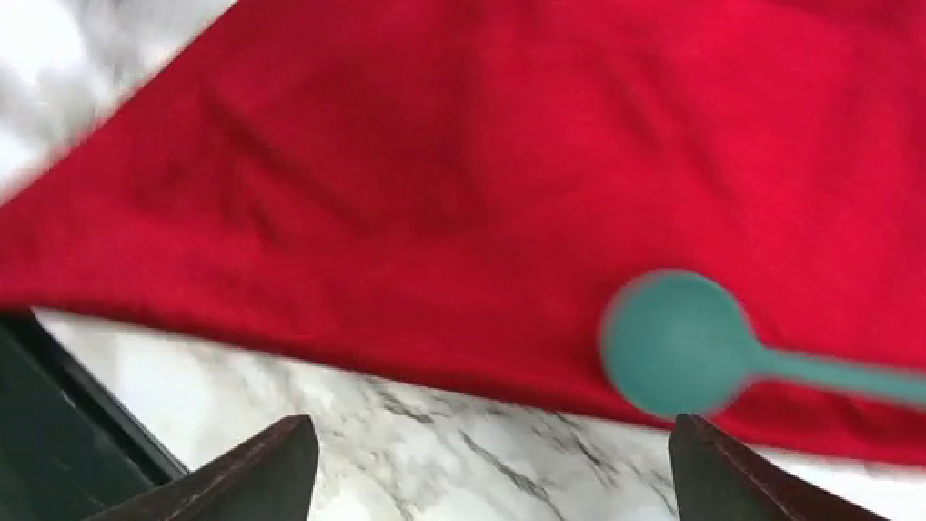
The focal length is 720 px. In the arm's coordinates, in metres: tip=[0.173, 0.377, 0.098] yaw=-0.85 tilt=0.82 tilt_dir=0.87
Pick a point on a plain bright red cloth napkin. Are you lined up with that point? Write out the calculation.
Plain bright red cloth napkin: pixel (479, 135)
Going straight down, the gripper lands at: (536, 389)
Error right in the image ≈ -0.016 m
Error up in the image ≈ 0.077 m
Image right, in the arm's axes = (cos(yaw), sin(yaw)) = (cos(-0.85), sin(-0.85)) = (0.660, -0.751)
Image up, in the arm's axes = (-sin(yaw), cos(yaw)) = (0.751, 0.660)
Move = error right * image right + error up * image up = -0.016 * (0.660, -0.751) + 0.077 * (0.751, 0.660) = (0.047, 0.063) m
New position = tip + move = (0.173, 0.377) + (0.047, 0.063) = (0.220, 0.440) m
Distance to move = sqrt(0.047^2 + 0.063^2) = 0.079 m
Lined up (within 0.02 m)? 0.079 >= 0.02, so no
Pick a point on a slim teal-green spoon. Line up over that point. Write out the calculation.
Slim teal-green spoon: pixel (679, 345)
Going straight down, the gripper lands at: (536, 389)
Error right in the image ≈ 0.043 m
Error up in the image ≈ 0.014 m
Image right, in the arm's axes = (cos(yaw), sin(yaw)) = (cos(-0.85), sin(-0.85)) = (0.660, -0.751)
Image up, in the arm's axes = (-sin(yaw), cos(yaw)) = (0.751, 0.660)
Move = error right * image right + error up * image up = 0.043 * (0.660, -0.751) + 0.014 * (0.751, 0.660) = (0.039, -0.023) m
New position = tip + move = (0.173, 0.377) + (0.039, -0.023) = (0.212, 0.354) m
Distance to move = sqrt(0.039^2 + (-0.023)^2) = 0.045 m
Lined up before the move (within 0.02 m)? 0.045 >= 0.02, so no
